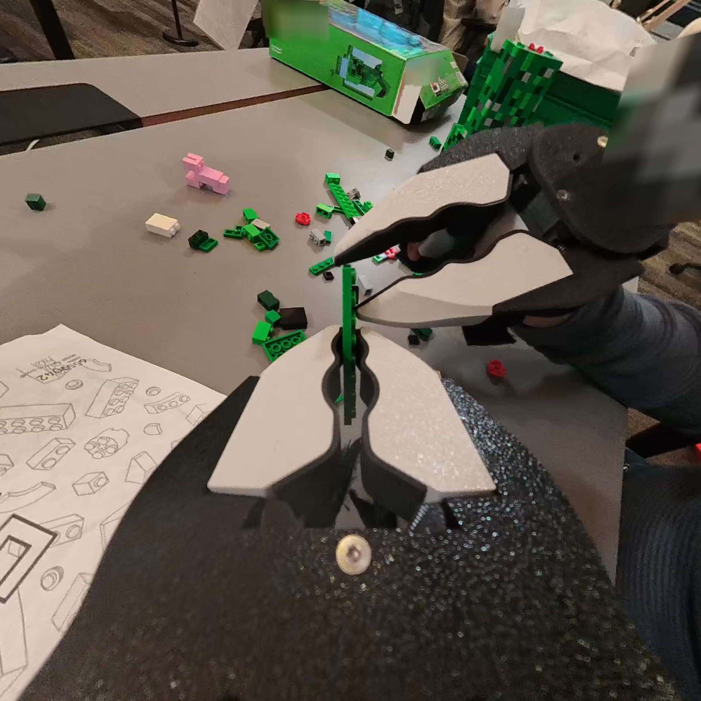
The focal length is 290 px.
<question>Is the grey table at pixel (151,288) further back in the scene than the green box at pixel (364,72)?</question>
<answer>No.</answer>
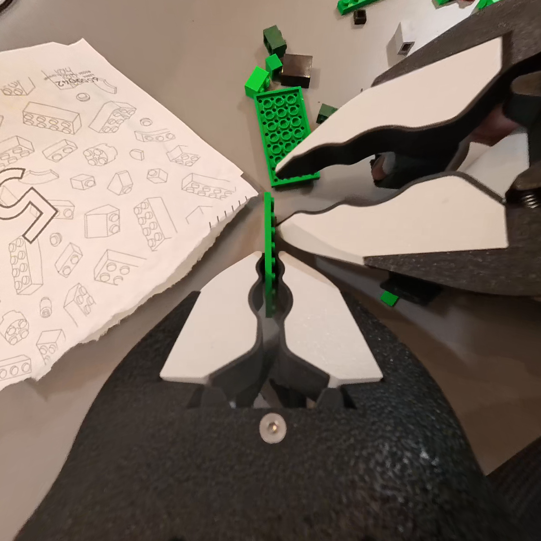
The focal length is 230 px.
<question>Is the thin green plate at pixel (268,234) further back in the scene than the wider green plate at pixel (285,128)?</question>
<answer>No.</answer>
